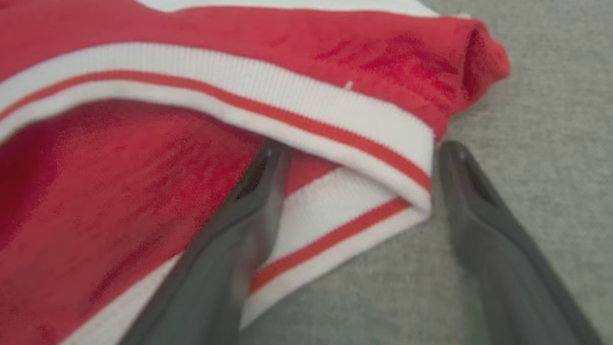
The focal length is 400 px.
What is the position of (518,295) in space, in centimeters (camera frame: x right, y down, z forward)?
(3.6, 2.1, 6.4)

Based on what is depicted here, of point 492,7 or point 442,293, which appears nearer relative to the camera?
point 442,293

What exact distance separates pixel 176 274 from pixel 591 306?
0.268ft

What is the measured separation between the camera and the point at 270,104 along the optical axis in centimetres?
8.6

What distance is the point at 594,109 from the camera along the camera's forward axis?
0.315 feet

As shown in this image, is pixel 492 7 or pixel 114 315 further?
pixel 492 7

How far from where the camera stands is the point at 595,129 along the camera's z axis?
0.306ft

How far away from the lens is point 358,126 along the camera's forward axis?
0.085 m

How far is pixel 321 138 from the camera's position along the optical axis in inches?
3.33

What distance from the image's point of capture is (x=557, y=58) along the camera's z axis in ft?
0.346

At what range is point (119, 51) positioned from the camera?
0.286 ft

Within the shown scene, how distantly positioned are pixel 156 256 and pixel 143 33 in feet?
0.160

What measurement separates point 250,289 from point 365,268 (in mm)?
24

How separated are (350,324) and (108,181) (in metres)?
0.058

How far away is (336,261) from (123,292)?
4.4cm

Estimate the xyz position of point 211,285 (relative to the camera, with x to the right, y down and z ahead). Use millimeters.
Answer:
(-16, 19, 72)

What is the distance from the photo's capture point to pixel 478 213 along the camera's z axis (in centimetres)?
7.8

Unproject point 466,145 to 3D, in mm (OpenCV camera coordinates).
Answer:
(41, -7, 96)

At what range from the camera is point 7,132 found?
82mm

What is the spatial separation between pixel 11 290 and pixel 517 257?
9.6 cm

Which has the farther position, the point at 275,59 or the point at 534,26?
the point at 534,26
